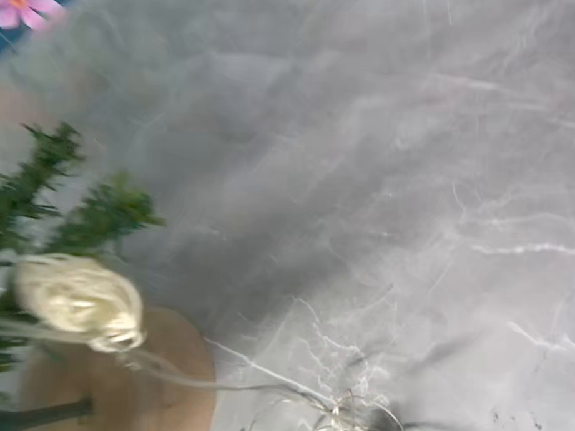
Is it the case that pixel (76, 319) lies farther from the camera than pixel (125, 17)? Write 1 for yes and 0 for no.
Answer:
0
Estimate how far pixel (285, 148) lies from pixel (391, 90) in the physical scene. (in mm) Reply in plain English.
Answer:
Looks like 80mm.
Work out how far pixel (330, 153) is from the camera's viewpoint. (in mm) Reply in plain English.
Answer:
I'd say 283mm.
